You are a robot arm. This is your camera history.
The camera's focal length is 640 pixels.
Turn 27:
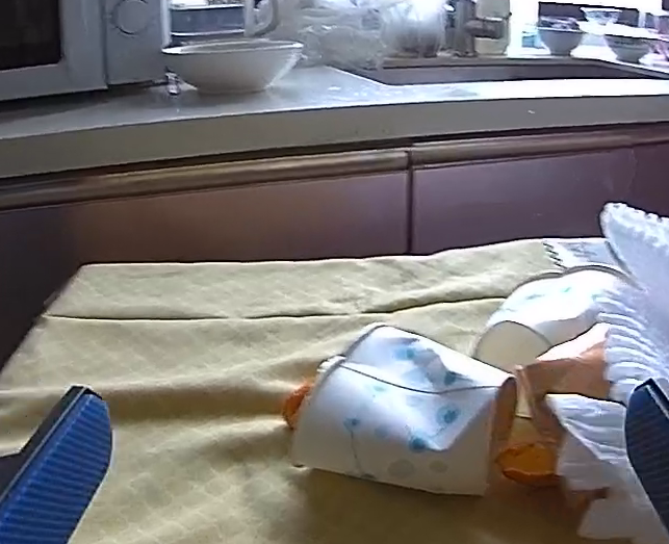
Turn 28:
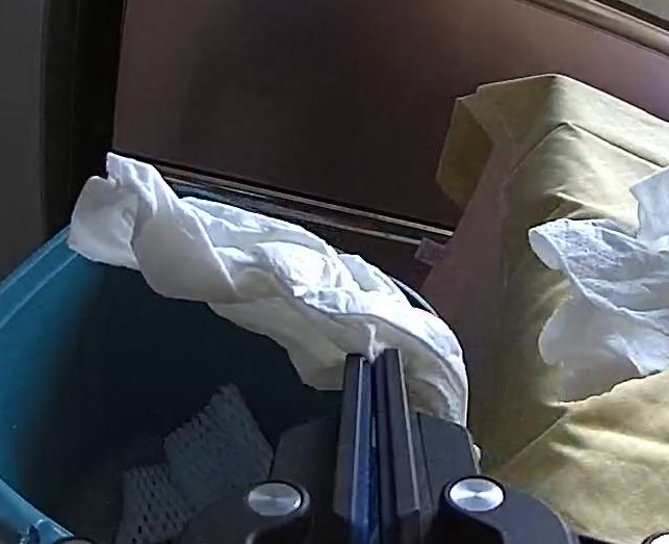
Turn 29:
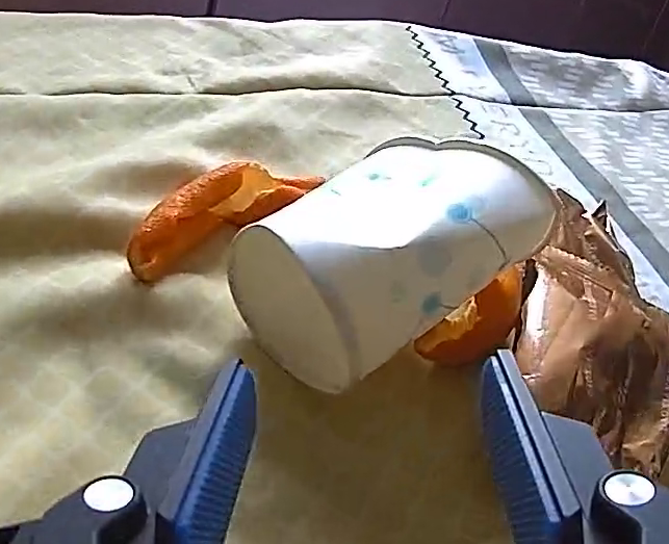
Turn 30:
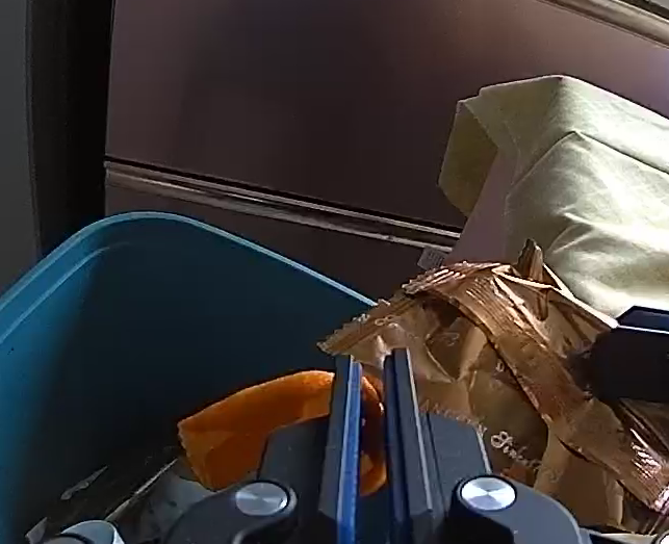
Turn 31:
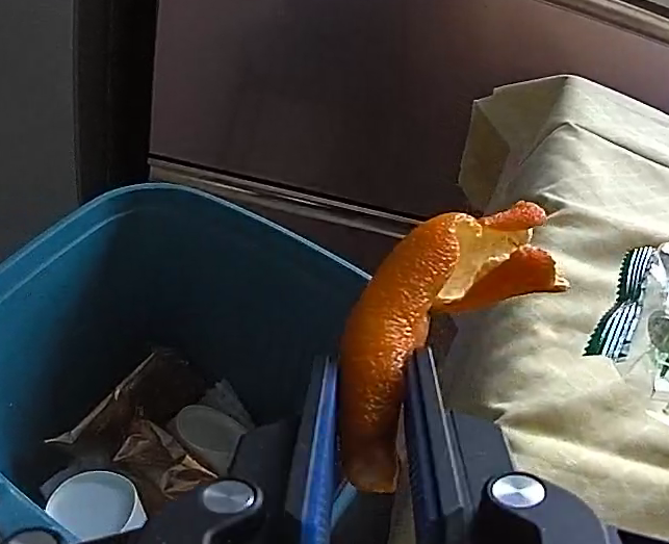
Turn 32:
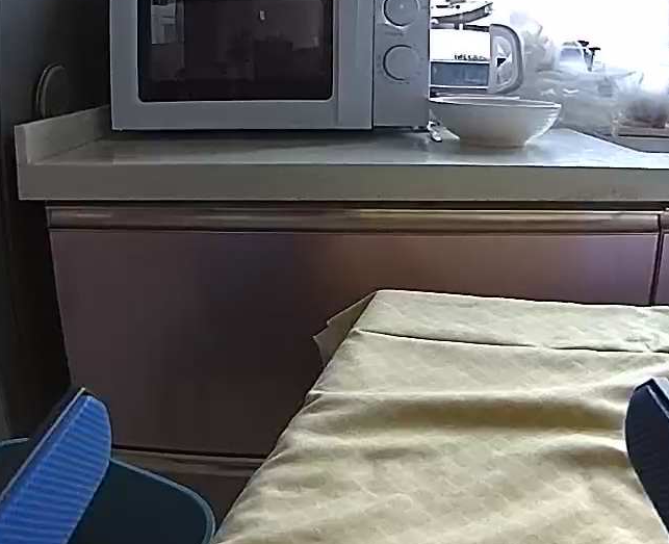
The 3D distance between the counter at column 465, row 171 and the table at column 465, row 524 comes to forty-seven centimetres.
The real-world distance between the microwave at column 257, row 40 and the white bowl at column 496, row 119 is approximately thirty-four centimetres.
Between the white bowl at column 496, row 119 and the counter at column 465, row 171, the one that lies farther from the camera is the white bowl.
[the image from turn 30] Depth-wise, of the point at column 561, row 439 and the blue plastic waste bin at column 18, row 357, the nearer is the point at column 561, row 439.
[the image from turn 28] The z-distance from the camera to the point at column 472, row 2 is fifty-seven centimetres.
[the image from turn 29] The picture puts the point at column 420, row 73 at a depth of thirty-seven centimetres.
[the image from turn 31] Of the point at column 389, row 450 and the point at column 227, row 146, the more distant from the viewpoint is the point at column 227, row 146.
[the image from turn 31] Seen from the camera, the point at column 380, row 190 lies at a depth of seventy-three centimetres.
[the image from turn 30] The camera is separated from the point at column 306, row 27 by fifty-seven centimetres.
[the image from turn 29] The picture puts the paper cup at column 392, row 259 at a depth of seventeen centimetres.
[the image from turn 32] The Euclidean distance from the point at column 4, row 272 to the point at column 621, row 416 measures sixty-five centimetres.
